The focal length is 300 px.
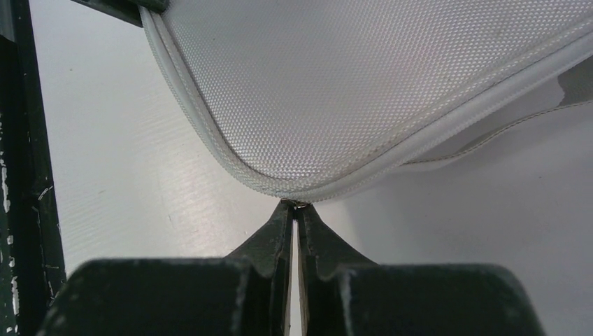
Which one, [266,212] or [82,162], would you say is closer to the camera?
[266,212]

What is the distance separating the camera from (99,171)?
9.29 inches

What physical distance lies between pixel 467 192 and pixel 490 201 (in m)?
0.01

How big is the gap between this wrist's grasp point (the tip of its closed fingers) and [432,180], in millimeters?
98

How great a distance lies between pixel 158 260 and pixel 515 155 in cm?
21.7

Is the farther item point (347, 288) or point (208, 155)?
point (208, 155)

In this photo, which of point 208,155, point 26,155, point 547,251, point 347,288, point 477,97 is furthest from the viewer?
point 26,155

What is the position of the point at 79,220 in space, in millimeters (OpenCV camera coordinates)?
(-170, 40, 230)

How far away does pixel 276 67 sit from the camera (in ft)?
0.43

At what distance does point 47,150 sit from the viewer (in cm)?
25.4

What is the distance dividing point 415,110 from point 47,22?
0.35m

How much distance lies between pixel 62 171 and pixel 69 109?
0.05 m

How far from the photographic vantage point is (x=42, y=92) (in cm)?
26.3

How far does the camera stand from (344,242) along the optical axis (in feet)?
0.30

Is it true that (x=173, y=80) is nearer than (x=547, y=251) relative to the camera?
Yes

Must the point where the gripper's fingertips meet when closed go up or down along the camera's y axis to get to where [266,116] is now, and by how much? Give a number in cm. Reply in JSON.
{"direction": "up", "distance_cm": 3.9}

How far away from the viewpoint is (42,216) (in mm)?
241

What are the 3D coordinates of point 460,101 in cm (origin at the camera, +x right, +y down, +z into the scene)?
(5.6, -2.3, 10.4)

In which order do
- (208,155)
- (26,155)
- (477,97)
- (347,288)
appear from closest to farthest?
(347,288)
(477,97)
(208,155)
(26,155)

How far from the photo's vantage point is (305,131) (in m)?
0.12

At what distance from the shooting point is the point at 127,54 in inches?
10.04

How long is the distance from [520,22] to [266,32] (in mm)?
99

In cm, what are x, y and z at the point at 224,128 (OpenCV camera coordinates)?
(-3.2, -1.7, 12.8)

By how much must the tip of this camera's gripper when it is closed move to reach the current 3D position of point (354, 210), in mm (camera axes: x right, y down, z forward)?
(38, 10, 48)

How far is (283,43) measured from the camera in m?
0.13

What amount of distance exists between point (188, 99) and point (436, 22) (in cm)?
10.7

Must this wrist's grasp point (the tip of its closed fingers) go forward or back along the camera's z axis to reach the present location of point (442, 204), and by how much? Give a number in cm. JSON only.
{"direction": "forward", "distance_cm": 4.0}
